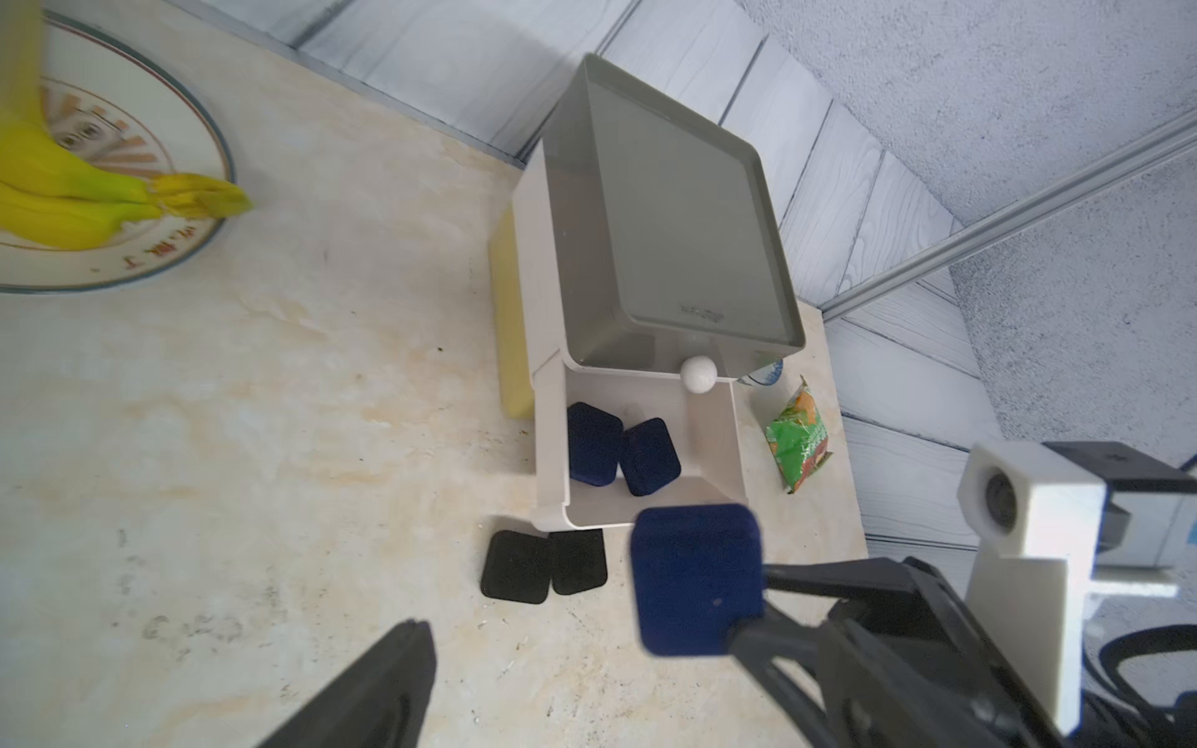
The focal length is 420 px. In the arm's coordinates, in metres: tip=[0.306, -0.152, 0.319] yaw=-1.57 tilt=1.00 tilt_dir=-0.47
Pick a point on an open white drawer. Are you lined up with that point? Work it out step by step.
Open white drawer: pixel (715, 447)
Spot straight below the gripper: (390, 589)
Error right in the picture ≈ 0.256 m
Error up in the picture ≈ 0.119 m
Picture right, in the arm's axes = (cos(yaw), sin(yaw)) = (cos(-1.57), sin(-1.57)) = (0.001, -1.000)
Picture up, in the arm's axes = (-sin(yaw), cos(yaw)) = (1.000, 0.001)
Move = error right * picture right + error up * picture up = 0.256 * (0.001, -1.000) + 0.119 * (1.000, 0.001) = (0.119, -0.256) m
Goal = tip + move = (0.306, -0.152) + (0.119, -0.256) = (0.425, -0.408) m
Distance to move = sqrt(0.119^2 + (-0.256)^2) = 0.282 m
Lined up (within 0.02 m)? 0.282 >= 0.02, so no
